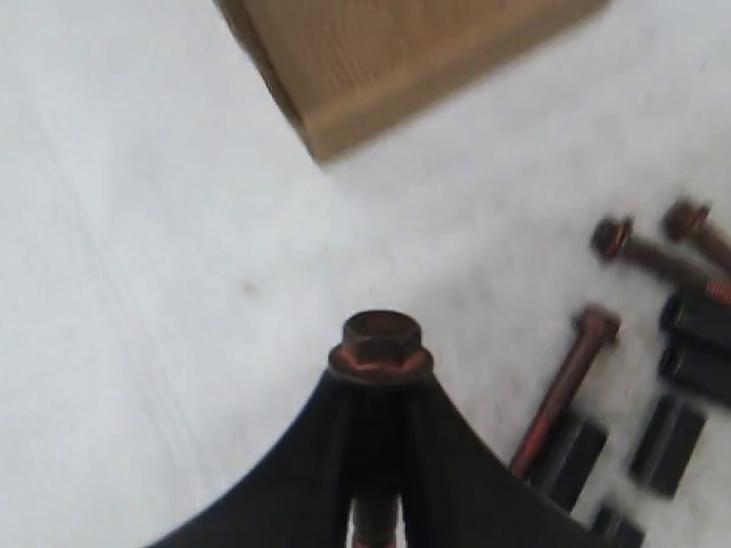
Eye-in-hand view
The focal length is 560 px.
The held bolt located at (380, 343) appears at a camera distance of 0.10 metres.
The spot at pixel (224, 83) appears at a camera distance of 0.25 metres.
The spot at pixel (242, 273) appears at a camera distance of 0.24 metres.
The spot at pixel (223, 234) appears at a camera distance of 0.24 metres.
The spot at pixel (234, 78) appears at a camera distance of 0.25 metres.
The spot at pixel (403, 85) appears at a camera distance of 0.24 metres.
